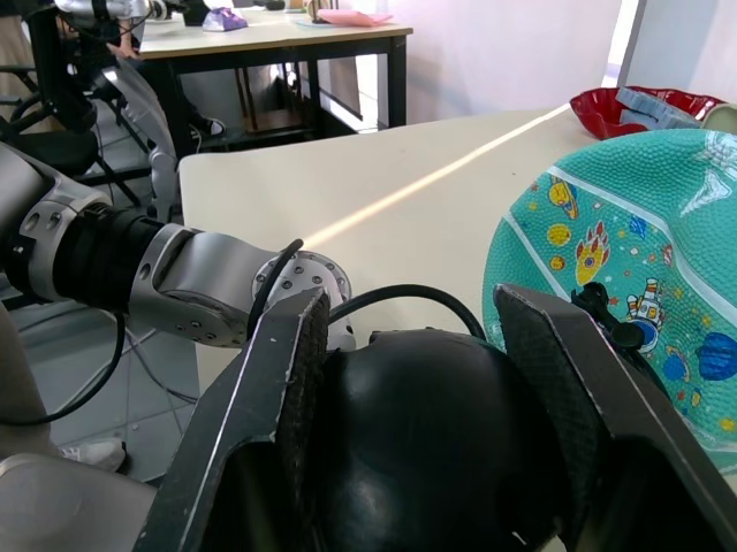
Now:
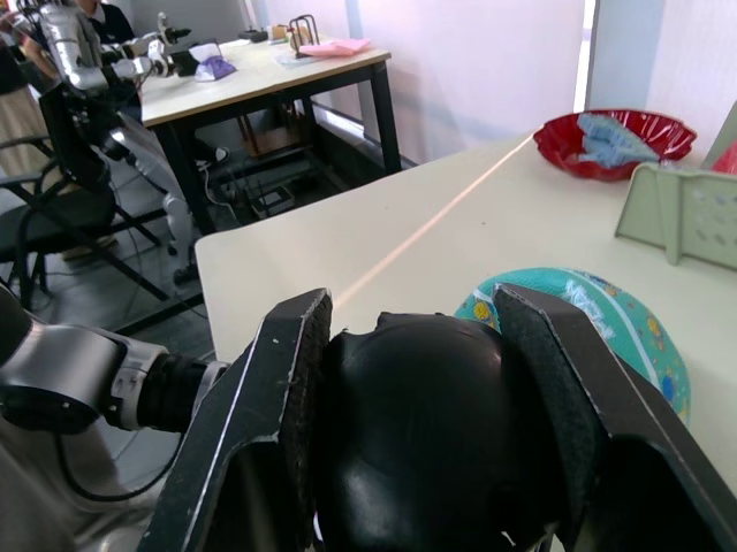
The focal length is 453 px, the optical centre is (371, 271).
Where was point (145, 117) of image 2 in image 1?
[143, 50]
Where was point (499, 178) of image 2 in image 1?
[527, 140]
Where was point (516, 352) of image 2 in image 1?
on the gripper
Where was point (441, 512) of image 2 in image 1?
on the gripper
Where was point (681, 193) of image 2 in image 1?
out of view
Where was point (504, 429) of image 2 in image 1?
on the gripper
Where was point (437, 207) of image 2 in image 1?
[457, 157]
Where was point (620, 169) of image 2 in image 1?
hidden
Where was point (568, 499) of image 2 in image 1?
on the gripper
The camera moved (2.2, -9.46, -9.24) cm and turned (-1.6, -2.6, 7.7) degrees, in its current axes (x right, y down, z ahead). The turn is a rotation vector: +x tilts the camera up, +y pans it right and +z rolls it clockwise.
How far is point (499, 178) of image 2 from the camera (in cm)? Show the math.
Same point in image 1: (527, 140)
Lens distortion: small
With the camera's turn undone = (527, 140) rotated by (1.6, 2.6, -7.7) degrees = (531, 102)
Shift in y = 102 - 178 = -76 px
Pixels from centre = 102 - 271 = -169 px
Depth = (focal length * move down - pixels from centre * move ahead) / shift = (453 * (-9.46) - (-169) * (-9.24)) / (-76) = (-4285.38 - 1561.56) / (-76) = -5846.94 / (-76) = 76.9 cm
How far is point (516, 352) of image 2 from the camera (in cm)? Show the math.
Same point in image 1: it moves with the camera, so can't triangulate
Depth ≈ 8.1 cm
